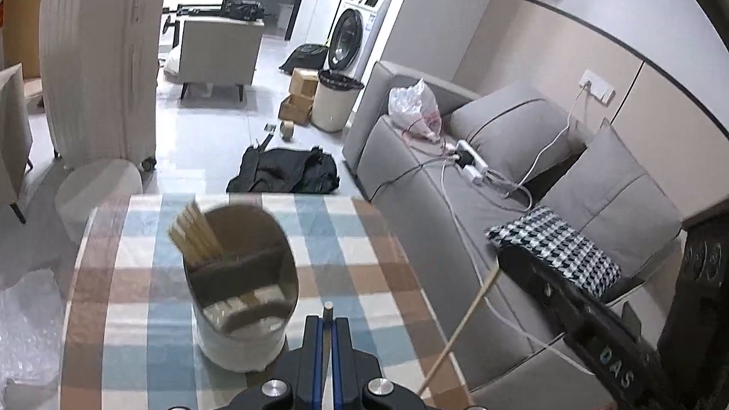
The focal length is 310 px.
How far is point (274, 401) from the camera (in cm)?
7.2
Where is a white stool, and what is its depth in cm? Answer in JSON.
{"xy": [97, 193], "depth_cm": 66.5}
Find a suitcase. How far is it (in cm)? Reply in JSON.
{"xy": [100, 69], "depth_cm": 57.5}
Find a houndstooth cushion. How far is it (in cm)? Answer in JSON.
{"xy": [555, 249], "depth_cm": 57.8}
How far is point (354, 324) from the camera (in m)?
0.453
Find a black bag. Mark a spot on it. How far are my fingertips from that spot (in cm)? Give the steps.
Where the fingertips would meet: pixel (323, 332), depth ≈ 13.1 cm
Black bag: pixel (290, 169), depth ≈ 110.6 cm
Ahead = object depth − fingertip depth = 110.6 − 13.1 = 97.5 cm
Right of the fingertips ≈ -12.4 cm
Down from the fingertips ≈ -33.2 cm
Total distance = √(ahead² + right² + down²) = √(97.5² + (-12.4)² + (-33.2)²) = 103.7 cm
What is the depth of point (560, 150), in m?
0.834
